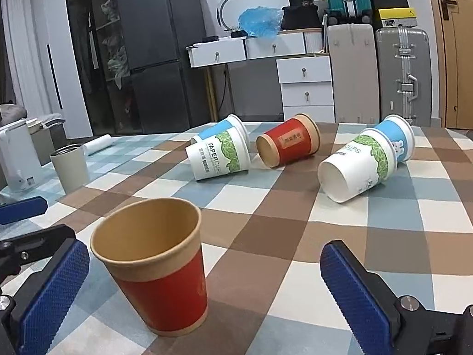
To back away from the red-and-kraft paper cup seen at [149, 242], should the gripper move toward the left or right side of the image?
Right
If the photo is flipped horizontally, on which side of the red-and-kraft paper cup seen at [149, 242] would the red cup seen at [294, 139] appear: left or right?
Left
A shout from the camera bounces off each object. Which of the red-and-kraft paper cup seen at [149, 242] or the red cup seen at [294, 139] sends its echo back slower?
The red cup
